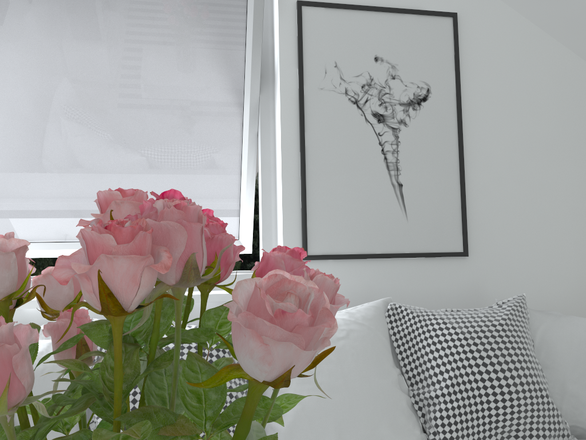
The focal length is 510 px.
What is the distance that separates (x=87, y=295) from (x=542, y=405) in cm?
158

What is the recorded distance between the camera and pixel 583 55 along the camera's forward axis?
234 cm

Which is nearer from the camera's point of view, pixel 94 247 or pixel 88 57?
pixel 94 247

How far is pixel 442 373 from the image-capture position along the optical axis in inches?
60.7

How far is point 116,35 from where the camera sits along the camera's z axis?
2021 millimetres

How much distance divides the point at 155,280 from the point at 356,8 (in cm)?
208

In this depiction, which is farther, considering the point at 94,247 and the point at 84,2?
the point at 84,2

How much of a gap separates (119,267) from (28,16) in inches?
80.4

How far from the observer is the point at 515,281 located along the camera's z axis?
221 cm

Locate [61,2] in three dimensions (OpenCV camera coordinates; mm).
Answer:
(-884, -832, 1938)

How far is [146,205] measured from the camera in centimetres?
39

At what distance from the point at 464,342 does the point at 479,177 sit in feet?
2.90

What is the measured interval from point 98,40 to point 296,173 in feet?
3.11

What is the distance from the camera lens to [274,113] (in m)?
2.20

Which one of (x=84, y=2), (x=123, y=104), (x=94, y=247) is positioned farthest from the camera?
(x=123, y=104)

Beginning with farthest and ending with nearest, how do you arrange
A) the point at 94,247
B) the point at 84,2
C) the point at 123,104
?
1. the point at 123,104
2. the point at 84,2
3. the point at 94,247

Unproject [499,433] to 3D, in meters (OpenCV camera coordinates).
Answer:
(0.60, 0.62, 1.48)

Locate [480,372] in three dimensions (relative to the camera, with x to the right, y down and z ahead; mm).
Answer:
(565, 458, 1524)

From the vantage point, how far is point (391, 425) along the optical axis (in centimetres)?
144

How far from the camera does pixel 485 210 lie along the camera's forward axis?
2.21 meters

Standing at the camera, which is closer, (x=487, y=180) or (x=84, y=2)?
(x=84, y=2)

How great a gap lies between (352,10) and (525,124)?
0.92 meters

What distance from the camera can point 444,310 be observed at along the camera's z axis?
1794 mm
